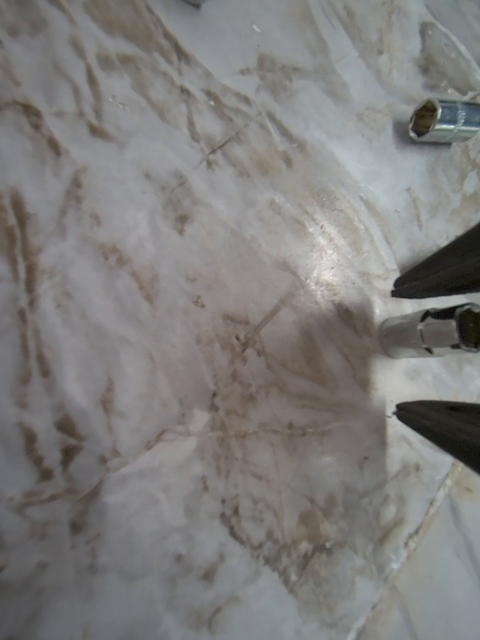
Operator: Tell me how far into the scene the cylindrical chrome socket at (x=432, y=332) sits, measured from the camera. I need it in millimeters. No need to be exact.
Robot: 85 millimetres
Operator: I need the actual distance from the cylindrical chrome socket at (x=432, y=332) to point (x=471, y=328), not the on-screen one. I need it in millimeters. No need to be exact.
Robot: 9 millimetres
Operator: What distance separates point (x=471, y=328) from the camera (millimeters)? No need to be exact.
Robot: 80 millimetres
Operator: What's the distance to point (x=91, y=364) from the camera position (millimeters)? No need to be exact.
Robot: 79 millimetres
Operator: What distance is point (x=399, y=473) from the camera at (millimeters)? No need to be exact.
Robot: 98 millimetres
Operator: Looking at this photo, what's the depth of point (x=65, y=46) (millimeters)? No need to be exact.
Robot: 93 millimetres
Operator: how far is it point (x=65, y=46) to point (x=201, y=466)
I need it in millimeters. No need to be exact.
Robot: 131 millimetres
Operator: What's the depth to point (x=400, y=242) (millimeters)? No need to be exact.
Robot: 115 millimetres
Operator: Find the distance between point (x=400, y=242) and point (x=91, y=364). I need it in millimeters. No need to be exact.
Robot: 116 millimetres
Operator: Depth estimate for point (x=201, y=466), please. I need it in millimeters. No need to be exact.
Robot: 82 millimetres
